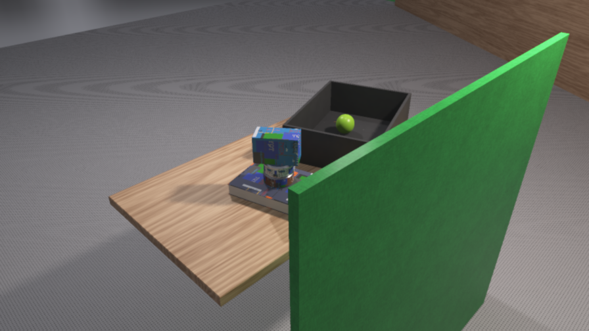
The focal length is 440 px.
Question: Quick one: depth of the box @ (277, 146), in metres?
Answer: 1.13 meters

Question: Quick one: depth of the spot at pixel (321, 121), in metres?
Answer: 1.61 meters

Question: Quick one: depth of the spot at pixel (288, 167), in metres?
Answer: 1.16 meters

